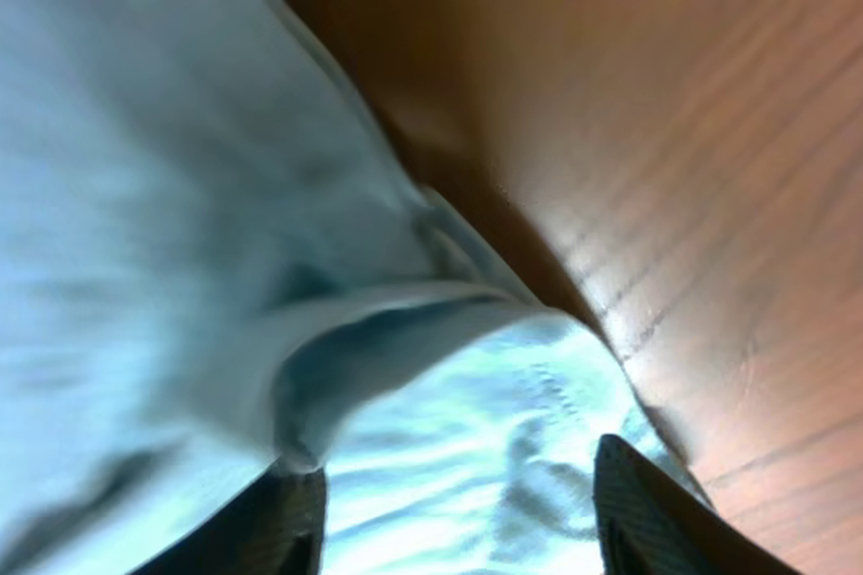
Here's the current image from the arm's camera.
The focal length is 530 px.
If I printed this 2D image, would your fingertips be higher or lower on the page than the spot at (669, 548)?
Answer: Higher
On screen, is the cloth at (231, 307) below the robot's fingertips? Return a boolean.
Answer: False
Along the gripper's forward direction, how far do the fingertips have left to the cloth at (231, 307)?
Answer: 3.8 centimetres
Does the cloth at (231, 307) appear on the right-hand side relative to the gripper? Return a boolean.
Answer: False
